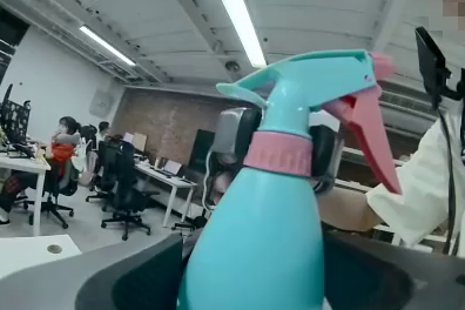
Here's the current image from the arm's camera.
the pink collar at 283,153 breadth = 1.7 cm
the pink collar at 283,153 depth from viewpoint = 7.5 cm
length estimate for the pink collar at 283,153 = 3.0 cm
